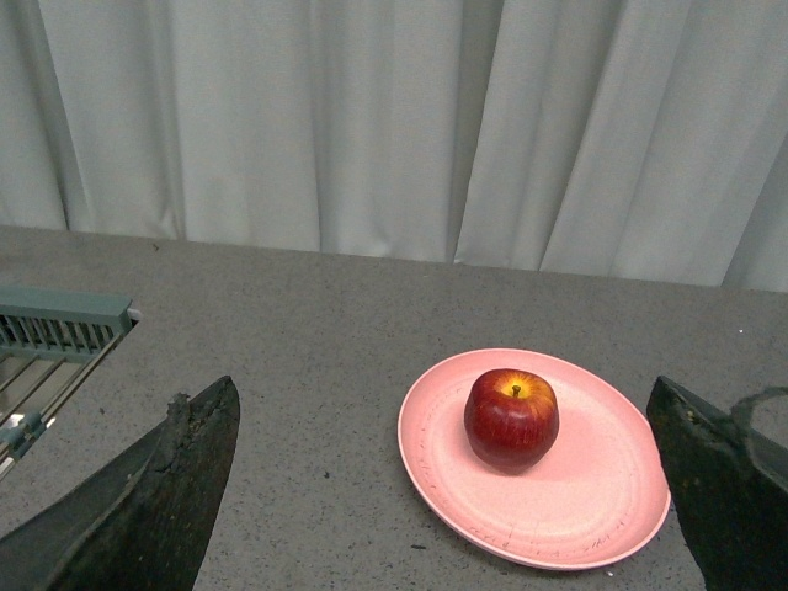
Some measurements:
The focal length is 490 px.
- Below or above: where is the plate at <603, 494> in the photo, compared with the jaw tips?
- Below
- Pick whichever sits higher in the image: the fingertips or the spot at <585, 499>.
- The fingertips
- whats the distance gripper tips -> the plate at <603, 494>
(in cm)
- 36.7cm
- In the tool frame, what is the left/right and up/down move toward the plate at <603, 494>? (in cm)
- Right 16.3cm / down 27.0cm
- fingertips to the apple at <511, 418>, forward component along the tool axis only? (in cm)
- 20.2cm
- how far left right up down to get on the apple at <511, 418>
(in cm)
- Right 8.1cm / down 19.7cm
